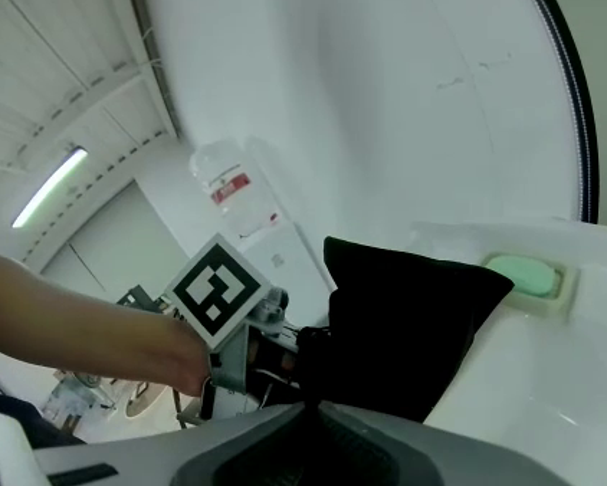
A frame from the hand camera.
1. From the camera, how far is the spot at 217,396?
The spot at 217,396 sits 12.9 centimeters from the camera.
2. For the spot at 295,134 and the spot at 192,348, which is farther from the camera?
Checking the spot at 295,134 against the spot at 192,348, the farther from the camera turns out to be the spot at 295,134.
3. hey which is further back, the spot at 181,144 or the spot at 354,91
Of the spot at 181,144 and the spot at 354,91, the camera is farther from the spot at 181,144.
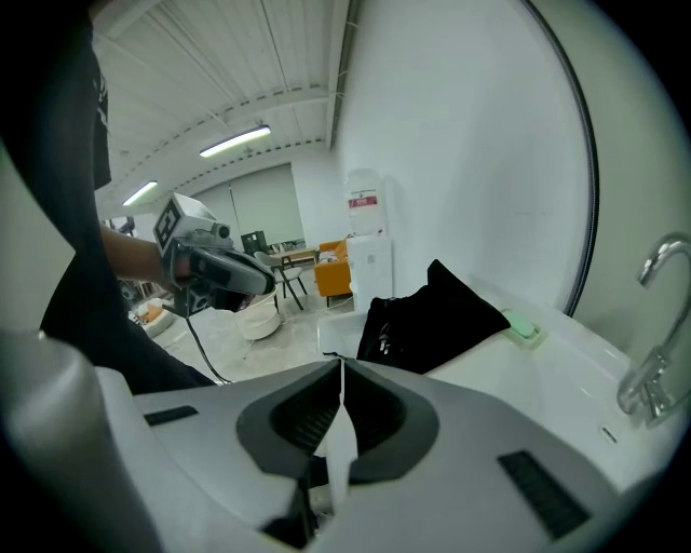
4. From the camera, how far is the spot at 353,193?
The spot at 353,193 sits 103.5 centimeters from the camera.
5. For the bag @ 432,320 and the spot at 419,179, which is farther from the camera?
Checking the bag @ 432,320 against the spot at 419,179, the farther from the camera turns out to be the spot at 419,179.
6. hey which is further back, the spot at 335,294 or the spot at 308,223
Of the spot at 335,294 and the spot at 308,223, the camera is farther from the spot at 308,223.
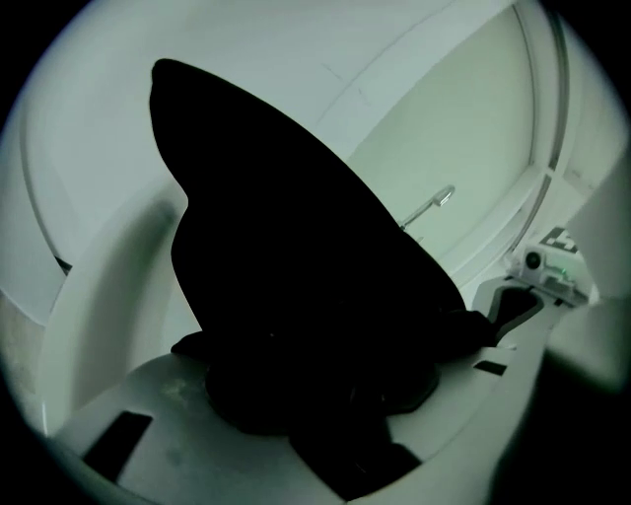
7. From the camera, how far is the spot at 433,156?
The spot at 433,156 sits 46.3 centimeters from the camera.
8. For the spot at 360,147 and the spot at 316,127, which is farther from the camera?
Checking the spot at 360,147 against the spot at 316,127, the farther from the camera turns out to be the spot at 360,147.
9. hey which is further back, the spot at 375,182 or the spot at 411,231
Of the spot at 375,182 and the spot at 411,231, the camera is farther from the spot at 411,231.
